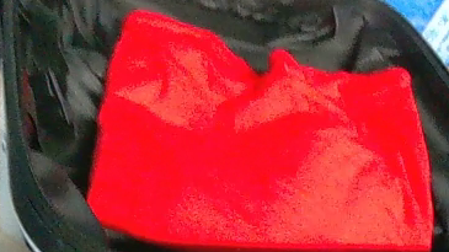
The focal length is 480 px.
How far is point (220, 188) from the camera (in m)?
0.293
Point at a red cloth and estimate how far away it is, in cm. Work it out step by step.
Position in the image: (265, 154)
Opposite edges: (98, 117), (431, 191)
Size in the image = √((431 - 98)² + (191 - 117)²) = 341 px
Real size ≈ 25.5 cm
Depth = focal length × real size / size in the image = 480 × 25.5 / 341 = 35.9 cm
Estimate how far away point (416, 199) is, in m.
0.370
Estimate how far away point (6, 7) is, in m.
0.231
